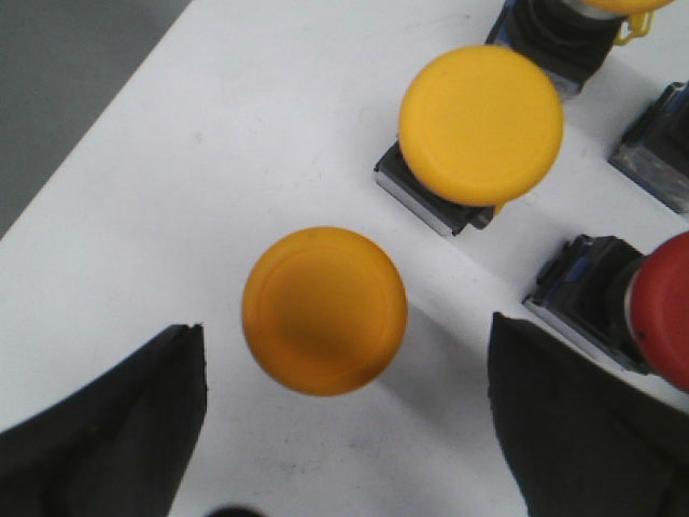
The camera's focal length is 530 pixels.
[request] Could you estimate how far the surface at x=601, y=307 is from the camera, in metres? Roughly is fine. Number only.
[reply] 0.15
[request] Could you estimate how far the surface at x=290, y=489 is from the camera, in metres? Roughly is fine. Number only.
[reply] 0.19
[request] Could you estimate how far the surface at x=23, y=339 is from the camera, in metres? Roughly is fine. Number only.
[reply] 0.19
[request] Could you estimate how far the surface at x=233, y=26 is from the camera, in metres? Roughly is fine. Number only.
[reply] 0.20
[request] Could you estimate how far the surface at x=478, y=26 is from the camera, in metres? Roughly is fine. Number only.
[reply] 0.20
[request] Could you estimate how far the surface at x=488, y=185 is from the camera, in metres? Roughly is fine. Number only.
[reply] 0.12
